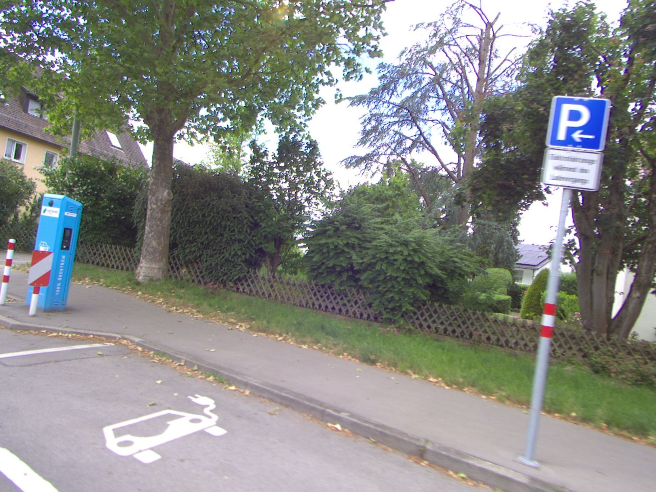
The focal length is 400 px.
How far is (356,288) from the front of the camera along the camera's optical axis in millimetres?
10393

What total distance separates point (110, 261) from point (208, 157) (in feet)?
90.7

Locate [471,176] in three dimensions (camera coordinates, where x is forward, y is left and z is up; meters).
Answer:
(8.44, -3.01, 1.40)

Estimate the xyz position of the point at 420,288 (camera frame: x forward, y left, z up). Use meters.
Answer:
(9.76, -2.26, -0.99)

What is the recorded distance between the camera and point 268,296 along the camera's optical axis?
1106 cm

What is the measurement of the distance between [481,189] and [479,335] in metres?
3.09

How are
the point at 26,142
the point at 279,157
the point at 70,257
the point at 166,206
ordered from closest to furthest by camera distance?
the point at 70,257 < the point at 166,206 < the point at 279,157 < the point at 26,142

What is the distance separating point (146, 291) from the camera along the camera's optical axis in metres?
8.98

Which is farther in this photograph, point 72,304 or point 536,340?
point 536,340

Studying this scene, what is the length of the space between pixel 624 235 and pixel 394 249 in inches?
226

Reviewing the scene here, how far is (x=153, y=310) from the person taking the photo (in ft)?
25.5

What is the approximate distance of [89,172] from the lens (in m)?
12.4

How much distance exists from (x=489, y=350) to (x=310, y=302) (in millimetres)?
4582

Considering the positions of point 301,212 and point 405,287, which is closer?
point 405,287

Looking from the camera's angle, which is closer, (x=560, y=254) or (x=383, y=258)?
(x=383, y=258)

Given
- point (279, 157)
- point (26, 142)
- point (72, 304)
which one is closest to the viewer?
point (72, 304)

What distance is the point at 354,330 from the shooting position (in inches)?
298

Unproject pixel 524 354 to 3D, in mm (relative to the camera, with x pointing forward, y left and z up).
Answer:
(8938, -4422, -2338)

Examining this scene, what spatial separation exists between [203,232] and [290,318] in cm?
477

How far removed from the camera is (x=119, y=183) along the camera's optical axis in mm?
12551

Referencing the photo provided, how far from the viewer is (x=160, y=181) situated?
381 inches

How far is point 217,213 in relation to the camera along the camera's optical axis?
11.2 metres

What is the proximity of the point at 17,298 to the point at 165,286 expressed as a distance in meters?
2.65
